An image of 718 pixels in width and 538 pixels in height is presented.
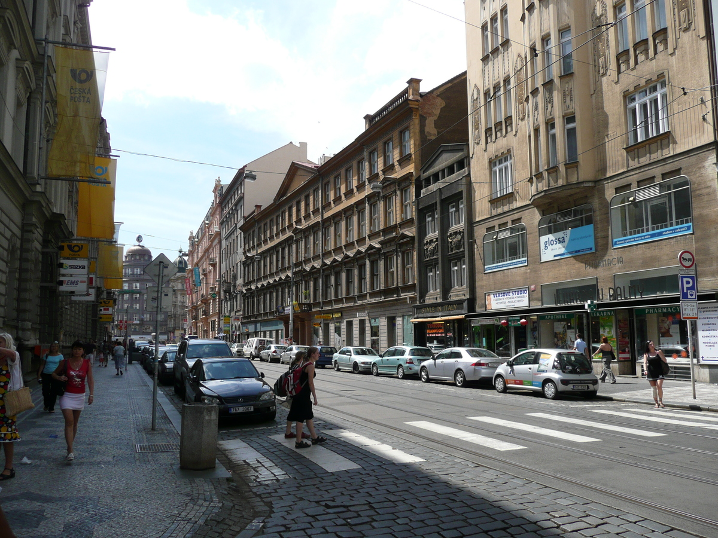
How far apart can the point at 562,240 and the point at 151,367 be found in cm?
2052

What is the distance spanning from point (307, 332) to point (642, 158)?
34494 millimetres

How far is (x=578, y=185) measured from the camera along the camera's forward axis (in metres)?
23.8

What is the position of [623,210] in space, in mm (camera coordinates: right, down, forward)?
(9870, -2175, 22641)

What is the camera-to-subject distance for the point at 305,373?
9914 millimetres

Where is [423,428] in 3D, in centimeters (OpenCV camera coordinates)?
(121, 301, 1146)

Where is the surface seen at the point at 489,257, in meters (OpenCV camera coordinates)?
(6.41, -0.55, 29.92)

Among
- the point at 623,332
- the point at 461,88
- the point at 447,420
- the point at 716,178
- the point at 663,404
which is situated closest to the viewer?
the point at 447,420

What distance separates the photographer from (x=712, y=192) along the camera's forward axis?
19.2m

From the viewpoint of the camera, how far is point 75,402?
862cm

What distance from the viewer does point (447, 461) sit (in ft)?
27.4

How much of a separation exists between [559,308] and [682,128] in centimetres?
829

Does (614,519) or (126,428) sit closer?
(614,519)

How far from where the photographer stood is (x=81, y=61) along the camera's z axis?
16.9 meters

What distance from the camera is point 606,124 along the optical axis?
23.4m

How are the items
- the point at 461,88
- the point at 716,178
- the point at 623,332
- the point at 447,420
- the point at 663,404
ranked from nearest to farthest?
the point at 447,420 → the point at 663,404 → the point at 716,178 → the point at 623,332 → the point at 461,88

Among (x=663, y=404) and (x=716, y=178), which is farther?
(x=716, y=178)

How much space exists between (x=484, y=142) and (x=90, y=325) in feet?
106

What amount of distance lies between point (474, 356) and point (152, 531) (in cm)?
1768

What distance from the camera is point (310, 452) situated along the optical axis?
9328 millimetres

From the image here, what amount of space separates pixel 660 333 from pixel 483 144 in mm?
13471

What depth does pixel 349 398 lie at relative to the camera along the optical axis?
1738 centimetres

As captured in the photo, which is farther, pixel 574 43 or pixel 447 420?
pixel 574 43
